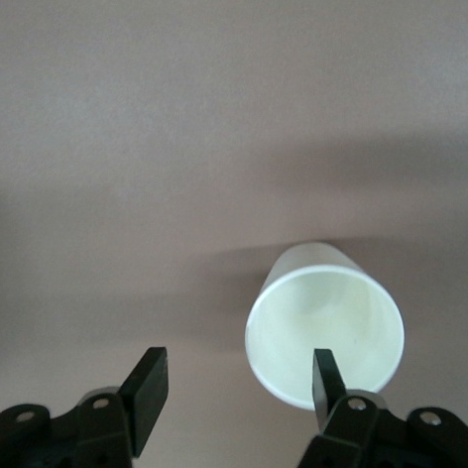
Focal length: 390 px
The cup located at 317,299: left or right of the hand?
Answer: Right!
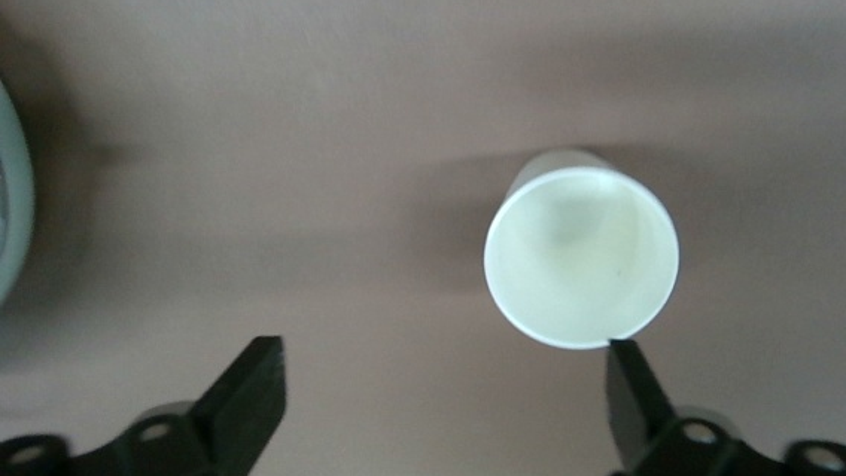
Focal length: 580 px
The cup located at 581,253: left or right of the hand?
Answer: Right!
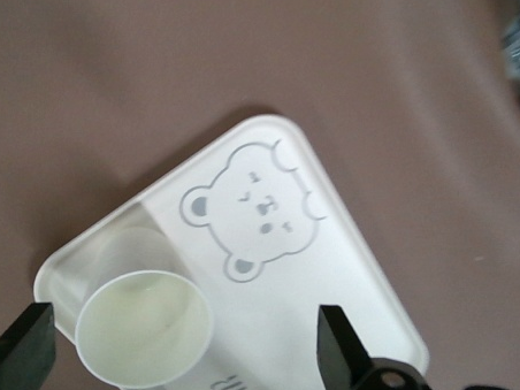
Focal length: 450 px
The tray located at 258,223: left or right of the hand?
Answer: Right!
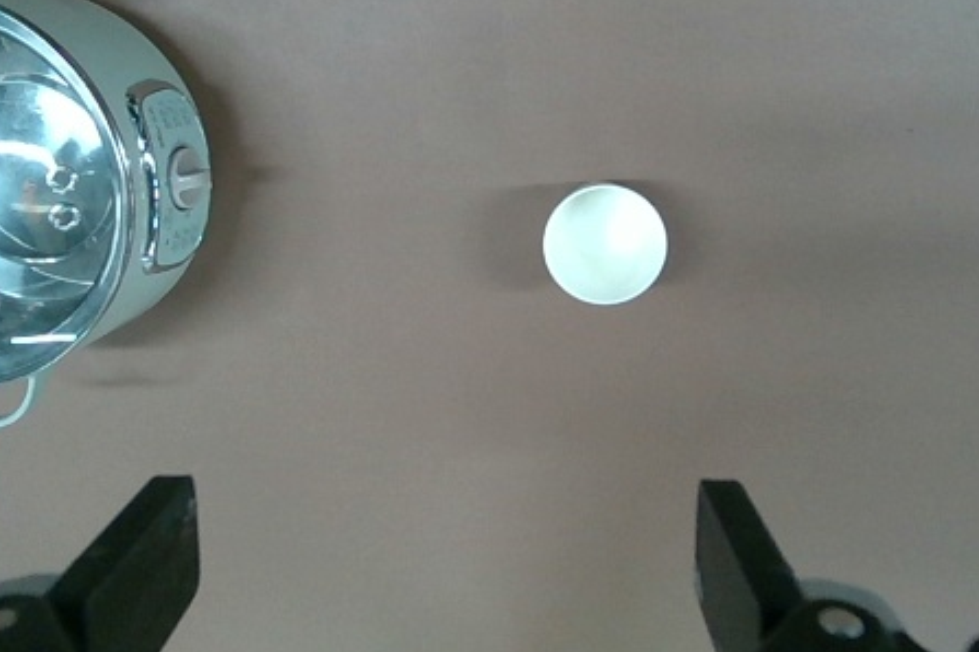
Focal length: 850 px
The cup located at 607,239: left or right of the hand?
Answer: Right!
